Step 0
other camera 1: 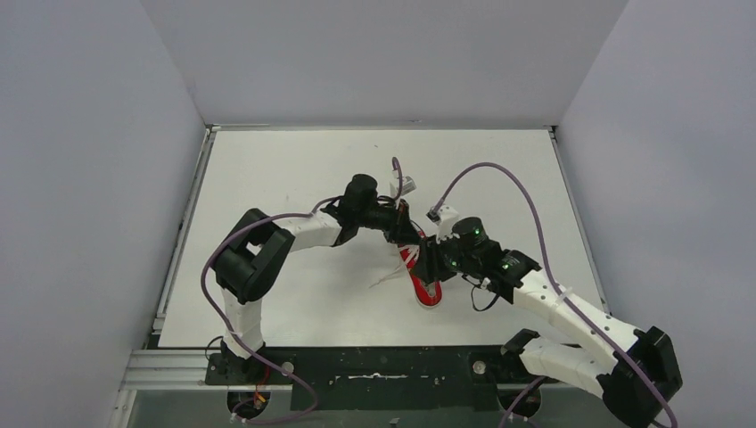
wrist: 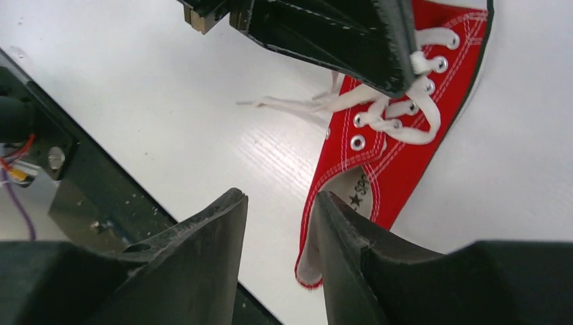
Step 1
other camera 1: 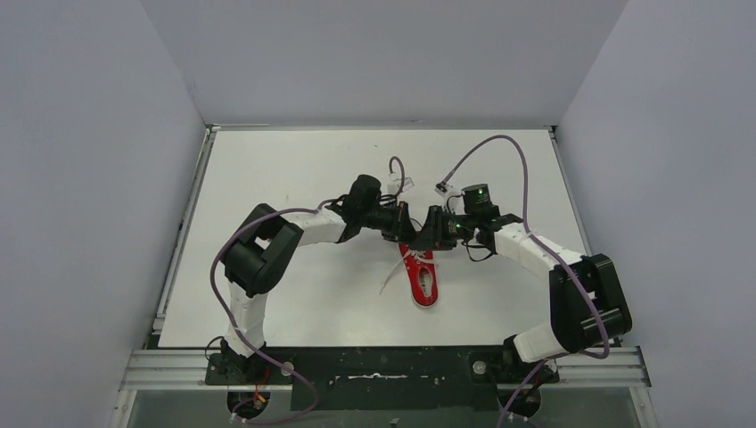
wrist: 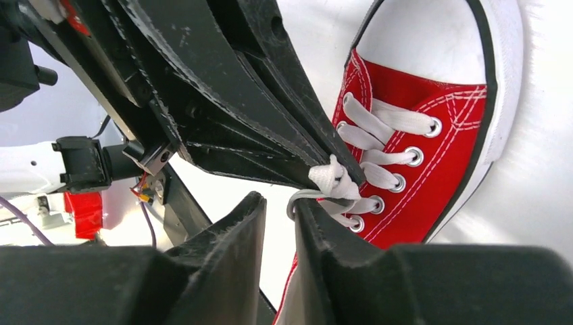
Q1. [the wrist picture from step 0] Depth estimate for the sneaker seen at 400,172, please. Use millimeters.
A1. 189

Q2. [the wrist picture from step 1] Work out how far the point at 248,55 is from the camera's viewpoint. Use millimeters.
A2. 102

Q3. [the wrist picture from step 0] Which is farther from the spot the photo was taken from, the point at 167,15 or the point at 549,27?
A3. point at 167,15

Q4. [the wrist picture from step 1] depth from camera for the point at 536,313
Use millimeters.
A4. 29

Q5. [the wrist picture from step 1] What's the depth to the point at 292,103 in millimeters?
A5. 112

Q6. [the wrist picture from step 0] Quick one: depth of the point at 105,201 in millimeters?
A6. 362

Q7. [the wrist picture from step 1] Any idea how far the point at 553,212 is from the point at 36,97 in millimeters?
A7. 837

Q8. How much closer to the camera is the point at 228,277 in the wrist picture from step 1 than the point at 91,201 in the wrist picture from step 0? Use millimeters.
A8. 305

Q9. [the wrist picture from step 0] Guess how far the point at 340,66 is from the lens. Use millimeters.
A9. 135

